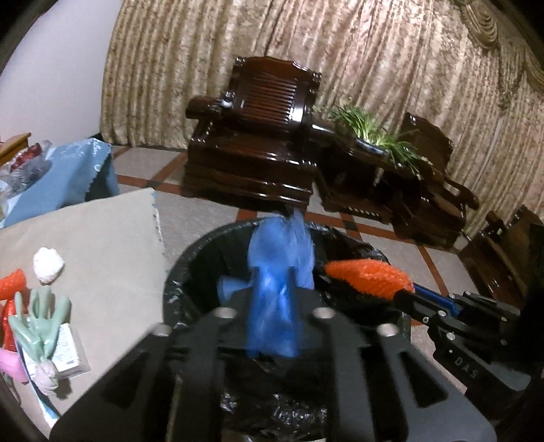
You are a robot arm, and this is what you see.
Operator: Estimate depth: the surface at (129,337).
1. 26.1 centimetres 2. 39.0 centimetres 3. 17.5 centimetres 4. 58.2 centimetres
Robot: 3
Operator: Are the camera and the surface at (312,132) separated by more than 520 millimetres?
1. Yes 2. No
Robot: 1
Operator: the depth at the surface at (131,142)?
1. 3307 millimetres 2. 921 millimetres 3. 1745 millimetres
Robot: 3
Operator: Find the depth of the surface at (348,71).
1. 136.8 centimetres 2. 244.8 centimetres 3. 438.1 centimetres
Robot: 1
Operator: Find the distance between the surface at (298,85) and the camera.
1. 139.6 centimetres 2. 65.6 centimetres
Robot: 1
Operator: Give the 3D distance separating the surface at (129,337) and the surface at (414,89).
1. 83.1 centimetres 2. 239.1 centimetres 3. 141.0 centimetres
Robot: 2
